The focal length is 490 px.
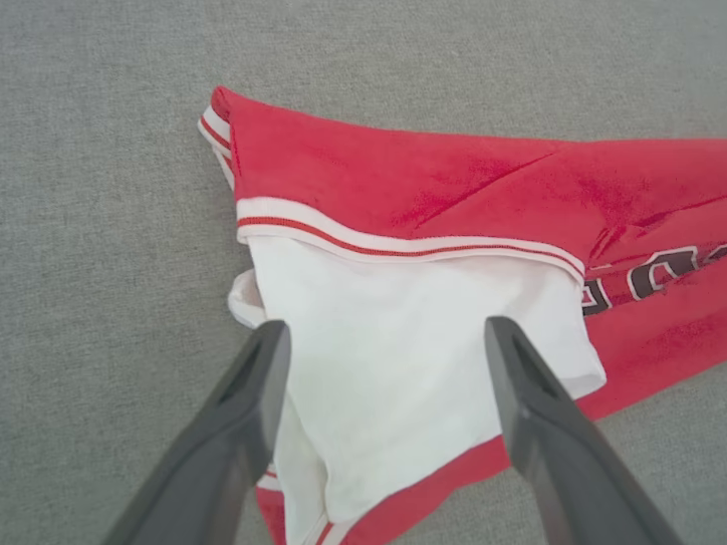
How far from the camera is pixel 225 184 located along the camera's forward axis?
9.58 inches

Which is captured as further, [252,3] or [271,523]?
[252,3]

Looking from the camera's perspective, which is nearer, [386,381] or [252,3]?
[386,381]

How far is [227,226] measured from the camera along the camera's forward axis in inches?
9.35

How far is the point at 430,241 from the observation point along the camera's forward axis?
0.710 feet

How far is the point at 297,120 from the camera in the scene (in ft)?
0.749

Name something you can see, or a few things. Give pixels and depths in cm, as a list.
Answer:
- garment [657, 195]: 26.2 cm

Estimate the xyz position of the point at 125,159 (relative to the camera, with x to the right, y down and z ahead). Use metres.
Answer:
(-0.115, -0.055, 0.242)

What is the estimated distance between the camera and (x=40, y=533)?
0.197 meters

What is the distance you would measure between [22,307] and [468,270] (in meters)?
0.192

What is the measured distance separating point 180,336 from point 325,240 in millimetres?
77

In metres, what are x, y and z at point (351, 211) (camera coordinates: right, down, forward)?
(-0.005, -0.028, 0.223)

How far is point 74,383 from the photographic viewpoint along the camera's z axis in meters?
0.211

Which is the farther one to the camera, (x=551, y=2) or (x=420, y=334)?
(x=551, y=2)

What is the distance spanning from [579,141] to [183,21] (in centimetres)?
23.7

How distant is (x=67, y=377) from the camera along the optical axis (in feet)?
0.693

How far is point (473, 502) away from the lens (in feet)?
0.749

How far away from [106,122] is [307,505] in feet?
0.662
